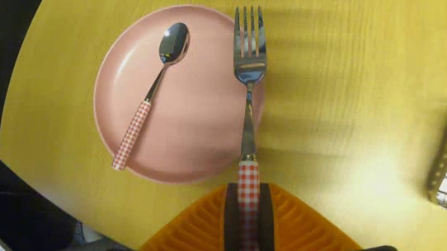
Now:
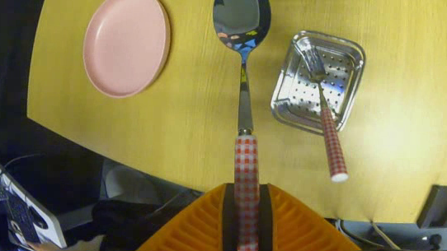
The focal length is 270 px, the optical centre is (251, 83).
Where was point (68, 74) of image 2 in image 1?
[62, 116]
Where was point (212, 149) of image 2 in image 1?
out of view
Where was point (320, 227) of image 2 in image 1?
on the gripper
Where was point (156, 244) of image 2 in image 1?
on the gripper
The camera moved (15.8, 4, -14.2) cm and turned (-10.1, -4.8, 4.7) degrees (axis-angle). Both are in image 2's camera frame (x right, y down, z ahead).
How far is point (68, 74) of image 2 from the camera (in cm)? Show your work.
Same point in image 1: (62, 116)
Lens distortion: too large to triangulate
Depth ≈ 50.8 cm
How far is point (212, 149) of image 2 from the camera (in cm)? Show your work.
Same point in image 1: out of view, so can't triangulate
Depth ≈ 38.8 cm
